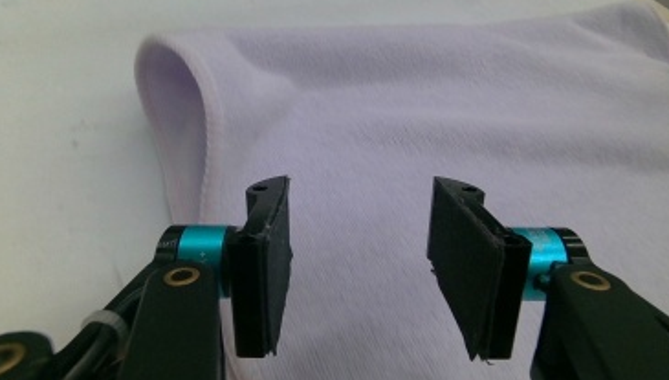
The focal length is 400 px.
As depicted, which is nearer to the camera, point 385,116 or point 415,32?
point 385,116

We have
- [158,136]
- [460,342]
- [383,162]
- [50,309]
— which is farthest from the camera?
[383,162]

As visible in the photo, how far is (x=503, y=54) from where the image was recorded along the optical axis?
0.769 feet

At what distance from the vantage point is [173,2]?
0.22 meters

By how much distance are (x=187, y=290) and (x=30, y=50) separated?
0.18 meters

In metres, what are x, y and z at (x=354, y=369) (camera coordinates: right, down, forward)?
(0.006, 0.057, 0.126)

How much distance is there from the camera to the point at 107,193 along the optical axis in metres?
0.14

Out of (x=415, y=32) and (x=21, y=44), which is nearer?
(x=21, y=44)

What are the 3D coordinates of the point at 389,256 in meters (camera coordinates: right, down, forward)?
(0.021, 0.025, 0.154)

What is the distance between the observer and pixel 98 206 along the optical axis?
13.9 cm

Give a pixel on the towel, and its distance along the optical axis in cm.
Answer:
(446, 109), 20.9 cm

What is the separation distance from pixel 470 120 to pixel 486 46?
0.06 m

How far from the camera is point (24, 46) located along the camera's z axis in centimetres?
17.8

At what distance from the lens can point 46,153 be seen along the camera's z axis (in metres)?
0.15

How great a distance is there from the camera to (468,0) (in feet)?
1.00

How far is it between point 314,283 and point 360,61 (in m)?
0.12

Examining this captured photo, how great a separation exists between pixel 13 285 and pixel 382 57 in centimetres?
18.3

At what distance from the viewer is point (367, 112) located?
0.20 meters
